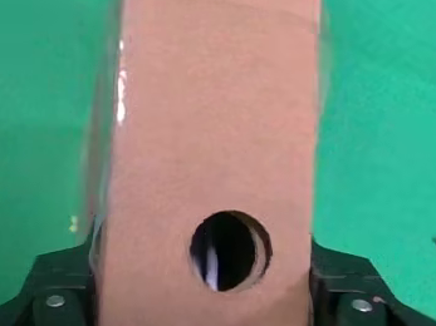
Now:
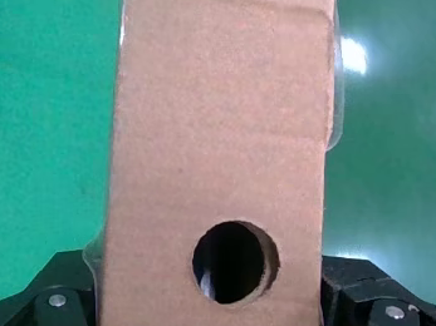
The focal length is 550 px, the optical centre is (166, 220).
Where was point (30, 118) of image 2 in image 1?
[369, 129]
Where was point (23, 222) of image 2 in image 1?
hidden
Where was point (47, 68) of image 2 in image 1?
[395, 59]
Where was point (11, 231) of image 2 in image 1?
hidden
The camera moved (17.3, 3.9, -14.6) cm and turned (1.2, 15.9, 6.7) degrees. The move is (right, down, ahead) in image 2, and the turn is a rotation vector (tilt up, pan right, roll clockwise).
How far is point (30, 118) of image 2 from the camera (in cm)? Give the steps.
Match in image 1: (369, 129)
Lens distortion: small
With the camera's turn undone = (369, 129) rotated by (-1.2, -15.9, -6.7) degrees = (197, 133)
Parallax in x = 197 - 30 = 167 px
Pixels from centre = 197 - 166 = 31 px
Depth = (focal length * move right - pixels from centre * move ahead) / parallax = (550 * 17.3 - 31 * (-14.6)) / 167 = (9515 - (-452.6)) / 167 = 9967.6 / 167 = 59.7 cm
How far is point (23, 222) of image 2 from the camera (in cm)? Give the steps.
Match in image 1: hidden, so can't triangulate
Depth by eye ≈ 57.1 cm
